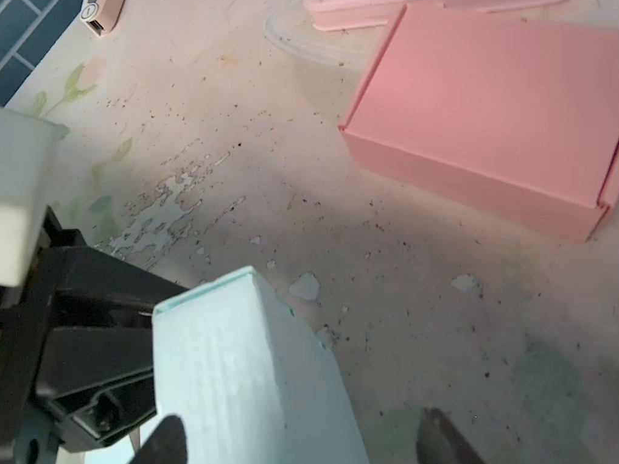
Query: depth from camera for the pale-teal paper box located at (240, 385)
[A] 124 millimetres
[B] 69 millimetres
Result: A
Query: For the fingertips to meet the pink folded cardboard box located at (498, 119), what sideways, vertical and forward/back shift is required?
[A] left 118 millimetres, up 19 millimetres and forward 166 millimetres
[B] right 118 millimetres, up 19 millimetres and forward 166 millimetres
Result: B
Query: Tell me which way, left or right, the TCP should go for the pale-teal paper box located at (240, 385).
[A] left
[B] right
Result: A
